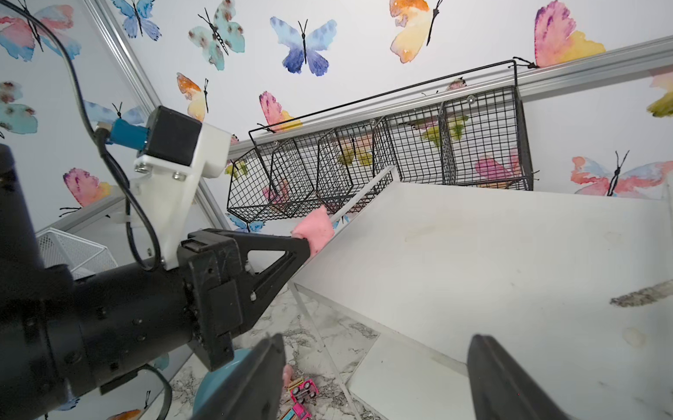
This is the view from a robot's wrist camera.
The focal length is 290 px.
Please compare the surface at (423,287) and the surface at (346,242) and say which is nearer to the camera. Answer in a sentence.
Looking at the surface at (423,287) and the surface at (346,242), what sits nearer the lens is the surface at (423,287).
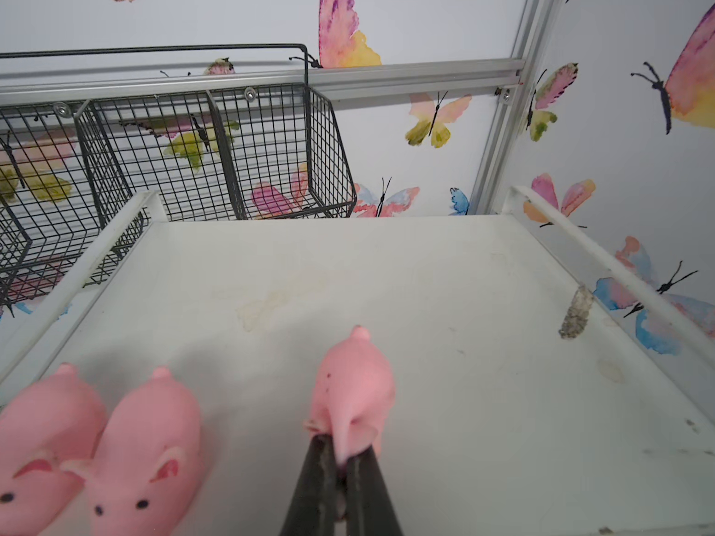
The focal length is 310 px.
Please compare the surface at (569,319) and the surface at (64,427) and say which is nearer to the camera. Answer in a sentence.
Looking at the surface at (569,319) and the surface at (64,427), what sits nearer the lens is the surface at (64,427).
